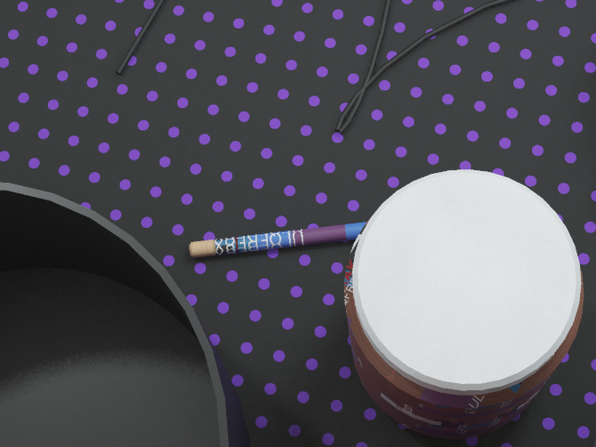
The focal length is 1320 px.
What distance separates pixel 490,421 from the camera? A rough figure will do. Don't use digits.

fifty-two centimetres

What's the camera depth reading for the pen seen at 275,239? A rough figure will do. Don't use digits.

fifty-nine centimetres

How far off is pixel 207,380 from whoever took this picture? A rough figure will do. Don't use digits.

fifty-seven centimetres

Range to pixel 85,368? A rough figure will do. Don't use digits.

fifty-eight centimetres

